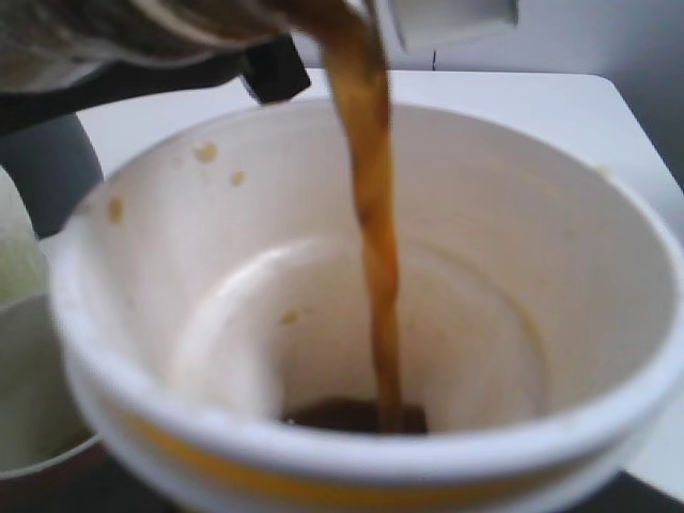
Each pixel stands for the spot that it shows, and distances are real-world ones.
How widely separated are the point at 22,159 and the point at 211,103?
240mm

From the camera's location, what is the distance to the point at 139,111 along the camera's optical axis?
0.535 m

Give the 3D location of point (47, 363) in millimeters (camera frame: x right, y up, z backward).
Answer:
(-115, -49, -207)

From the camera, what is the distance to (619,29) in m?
0.579

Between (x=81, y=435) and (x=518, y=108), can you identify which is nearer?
(x=81, y=435)

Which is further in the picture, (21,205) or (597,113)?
(597,113)

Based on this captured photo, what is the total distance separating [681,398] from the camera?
11.24 inches

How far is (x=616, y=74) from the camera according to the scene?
606 millimetres

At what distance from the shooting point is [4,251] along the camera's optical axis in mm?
235

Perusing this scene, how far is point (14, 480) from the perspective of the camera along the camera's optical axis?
0.141 meters

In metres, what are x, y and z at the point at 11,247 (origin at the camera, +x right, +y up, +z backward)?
(-0.148, -0.004, -0.238)

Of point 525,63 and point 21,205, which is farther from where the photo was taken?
point 525,63

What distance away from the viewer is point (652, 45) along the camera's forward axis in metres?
0.584

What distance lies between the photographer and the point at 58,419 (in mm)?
216

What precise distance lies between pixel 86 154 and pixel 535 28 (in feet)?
1.580

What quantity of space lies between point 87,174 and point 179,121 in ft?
0.497

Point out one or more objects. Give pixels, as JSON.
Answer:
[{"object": "cup", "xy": [353, 320]}]

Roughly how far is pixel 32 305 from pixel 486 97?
0.488 metres
